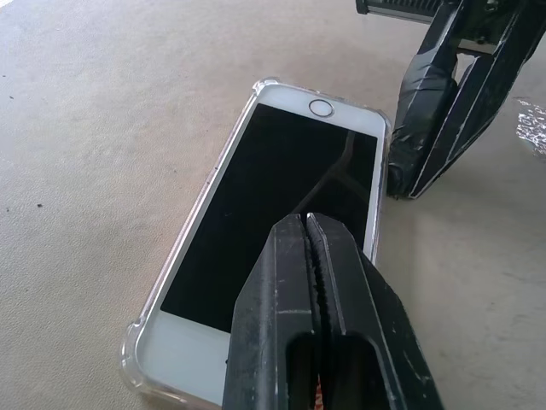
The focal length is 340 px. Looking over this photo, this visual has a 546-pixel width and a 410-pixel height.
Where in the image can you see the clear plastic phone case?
[136, 362]

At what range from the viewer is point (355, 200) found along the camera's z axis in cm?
12.2

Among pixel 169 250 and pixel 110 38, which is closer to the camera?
pixel 169 250

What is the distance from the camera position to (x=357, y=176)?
127 mm

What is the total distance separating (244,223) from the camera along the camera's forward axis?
0.370 ft

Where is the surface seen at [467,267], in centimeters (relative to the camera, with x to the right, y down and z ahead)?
(6.6, 2.1, 11.3)

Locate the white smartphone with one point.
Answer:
(281,214)

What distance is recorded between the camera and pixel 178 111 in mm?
136

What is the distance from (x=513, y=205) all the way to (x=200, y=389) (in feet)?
0.43

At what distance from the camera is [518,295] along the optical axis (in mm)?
109

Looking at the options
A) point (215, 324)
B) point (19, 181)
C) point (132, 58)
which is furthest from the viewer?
point (132, 58)

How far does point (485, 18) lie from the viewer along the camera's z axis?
0.358ft

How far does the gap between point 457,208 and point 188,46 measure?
0.461 ft

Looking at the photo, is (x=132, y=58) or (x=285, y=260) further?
(x=132, y=58)

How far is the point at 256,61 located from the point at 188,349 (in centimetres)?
13.2

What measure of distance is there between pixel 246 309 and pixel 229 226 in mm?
47

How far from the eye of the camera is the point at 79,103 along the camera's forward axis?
13.2cm

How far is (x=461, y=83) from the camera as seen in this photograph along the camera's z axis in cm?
11.4

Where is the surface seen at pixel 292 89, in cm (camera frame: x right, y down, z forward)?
(0.8, -5.2, 14.8)
